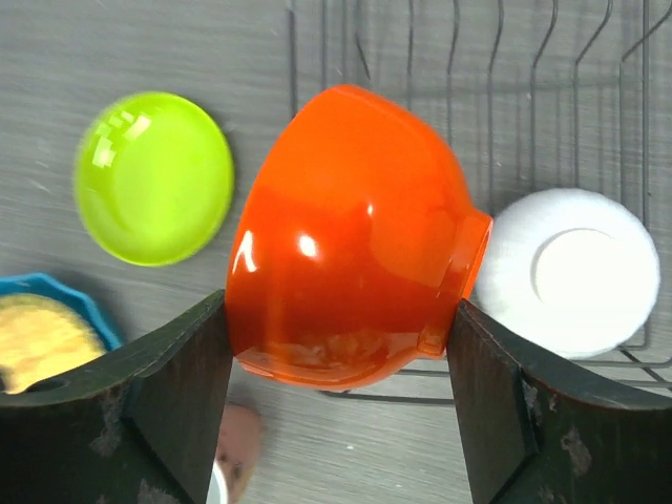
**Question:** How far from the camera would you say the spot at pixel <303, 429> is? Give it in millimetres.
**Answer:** 386 millimetres.

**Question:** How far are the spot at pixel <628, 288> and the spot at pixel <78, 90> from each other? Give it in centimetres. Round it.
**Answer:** Looks like 48 centimetres.

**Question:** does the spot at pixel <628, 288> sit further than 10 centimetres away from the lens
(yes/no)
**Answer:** Yes.

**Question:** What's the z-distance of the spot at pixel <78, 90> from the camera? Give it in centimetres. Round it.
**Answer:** 44 centimetres or so.

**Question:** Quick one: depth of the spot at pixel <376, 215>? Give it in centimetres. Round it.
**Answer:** 12 centimetres, roughly.

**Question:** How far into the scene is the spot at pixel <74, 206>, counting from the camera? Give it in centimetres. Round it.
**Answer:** Approximately 43 centimetres.

